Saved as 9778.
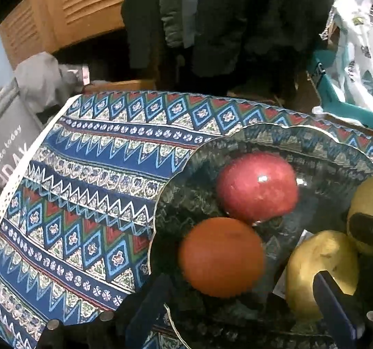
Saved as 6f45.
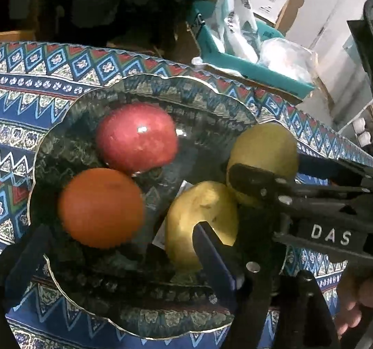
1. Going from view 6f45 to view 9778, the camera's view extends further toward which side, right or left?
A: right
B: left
B
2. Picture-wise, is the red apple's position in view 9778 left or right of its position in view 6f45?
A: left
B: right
B
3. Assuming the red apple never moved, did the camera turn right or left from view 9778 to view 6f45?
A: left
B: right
B
